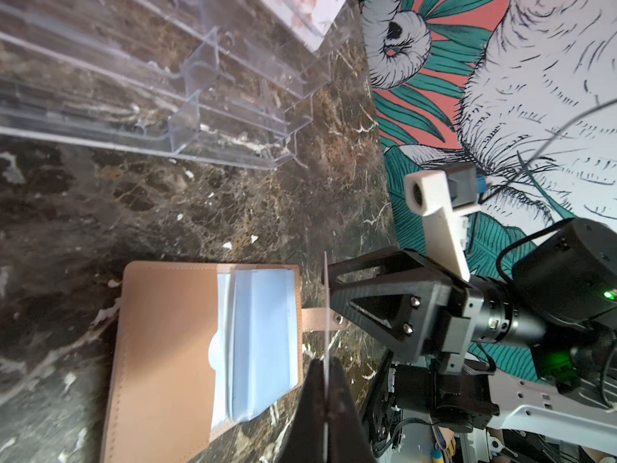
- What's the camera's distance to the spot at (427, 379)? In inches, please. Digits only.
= 16.0
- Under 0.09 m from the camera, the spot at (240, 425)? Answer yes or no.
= no
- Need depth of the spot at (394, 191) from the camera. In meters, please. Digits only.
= 0.692
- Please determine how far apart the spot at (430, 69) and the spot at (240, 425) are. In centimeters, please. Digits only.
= 71.7
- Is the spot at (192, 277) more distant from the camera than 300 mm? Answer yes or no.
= no
